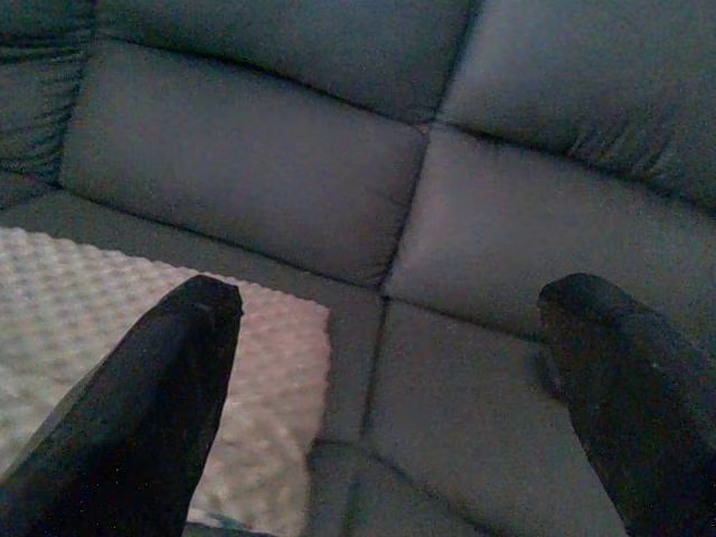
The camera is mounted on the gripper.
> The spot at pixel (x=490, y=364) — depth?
60 cm
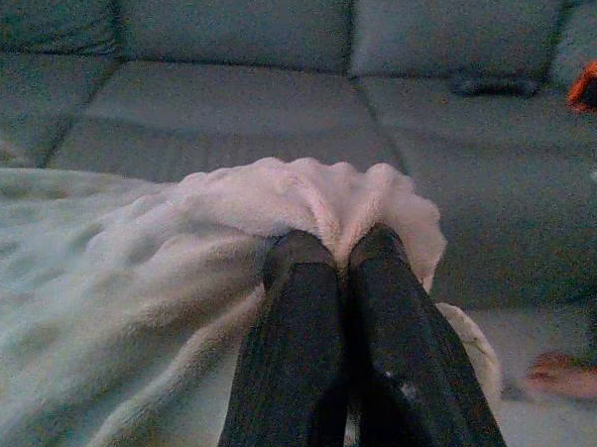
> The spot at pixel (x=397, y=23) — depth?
94 cm
